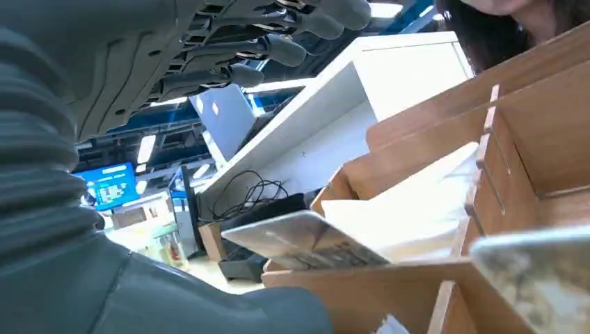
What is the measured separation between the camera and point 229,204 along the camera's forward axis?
1.031 m

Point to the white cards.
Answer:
[417,209]

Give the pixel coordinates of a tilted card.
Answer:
(306, 240)
